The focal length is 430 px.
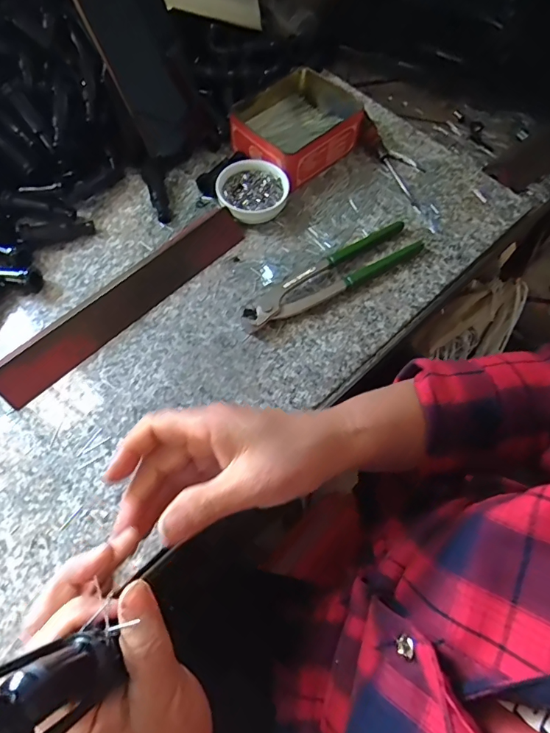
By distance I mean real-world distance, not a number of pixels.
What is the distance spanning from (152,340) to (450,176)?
378 mm

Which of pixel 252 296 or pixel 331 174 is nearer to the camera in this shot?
pixel 252 296

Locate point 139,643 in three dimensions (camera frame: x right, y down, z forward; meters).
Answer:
(-0.060, 0.123, 0.197)

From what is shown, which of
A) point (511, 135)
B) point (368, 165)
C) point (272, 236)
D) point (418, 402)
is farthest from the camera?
point (511, 135)

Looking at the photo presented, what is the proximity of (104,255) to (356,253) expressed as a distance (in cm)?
25.4

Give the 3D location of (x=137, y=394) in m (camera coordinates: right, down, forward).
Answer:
(-0.117, 0.023, 0.370)

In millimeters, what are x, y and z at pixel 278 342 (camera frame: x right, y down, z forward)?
(3, -23, 395)

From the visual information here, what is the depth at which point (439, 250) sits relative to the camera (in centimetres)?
44.9

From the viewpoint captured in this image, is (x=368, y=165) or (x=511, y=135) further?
(x=511, y=135)

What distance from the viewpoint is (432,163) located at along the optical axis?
500 millimetres

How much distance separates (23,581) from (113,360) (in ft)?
0.573

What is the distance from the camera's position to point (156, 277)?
1.421 feet

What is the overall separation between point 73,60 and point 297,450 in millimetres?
461

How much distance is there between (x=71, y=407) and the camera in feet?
1.190

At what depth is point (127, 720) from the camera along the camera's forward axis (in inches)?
7.85

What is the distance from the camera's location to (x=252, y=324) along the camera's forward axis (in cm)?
38.5

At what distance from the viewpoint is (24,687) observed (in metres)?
0.150

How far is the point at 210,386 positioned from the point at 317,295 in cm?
13.0

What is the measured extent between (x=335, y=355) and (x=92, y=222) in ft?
0.926

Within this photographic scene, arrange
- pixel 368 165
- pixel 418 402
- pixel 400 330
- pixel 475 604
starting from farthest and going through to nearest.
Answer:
pixel 368 165 > pixel 400 330 > pixel 418 402 > pixel 475 604

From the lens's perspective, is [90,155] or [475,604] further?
[90,155]

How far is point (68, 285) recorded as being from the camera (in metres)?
0.415

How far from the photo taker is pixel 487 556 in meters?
0.232
